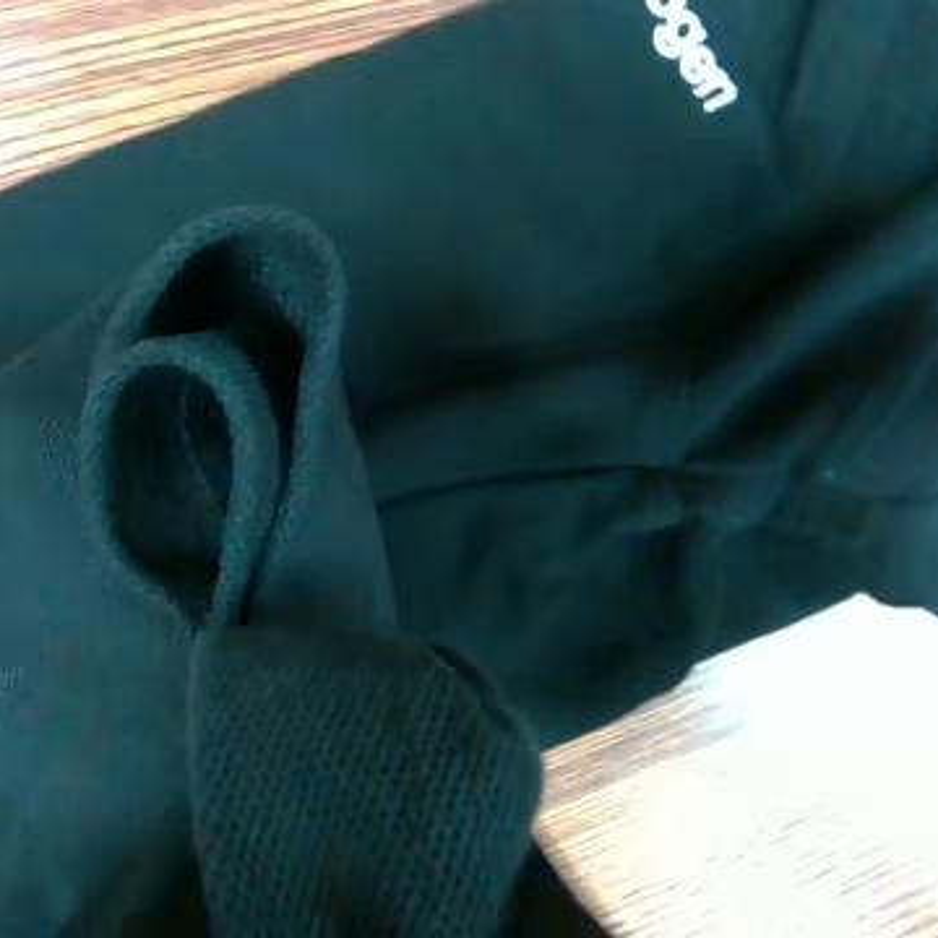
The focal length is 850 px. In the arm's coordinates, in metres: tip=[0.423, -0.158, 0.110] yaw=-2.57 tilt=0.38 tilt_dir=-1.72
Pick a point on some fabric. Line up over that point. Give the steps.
Fabric: at (196, 509)
Where the gripper would land: (365, 771)
Offset right in the image: about -0.016 m
Offset up in the image: about 0.023 m
Image right, in the arm's axes = (cos(yaw), sin(yaw)) = (cos(-2.57), sin(-2.57)) = (-0.841, -0.541)
Image up, in the arm's axes = (-sin(yaw), cos(yaw)) = (0.541, -0.841)
Move = offset right * image right + offset up * image up = -0.016 * (-0.841, -0.541) + 0.023 * (0.541, -0.841) = (0.026, -0.011) m
Goal = tip + move = (0.423, -0.158) + (0.026, -0.011) = (0.449, -0.169) m
Length of the move = sqrt(0.026^2 + (-0.011)^2) = 0.028 m
Lined up to begin with (within 0.02 m)? 0.028 >= 0.02, so no
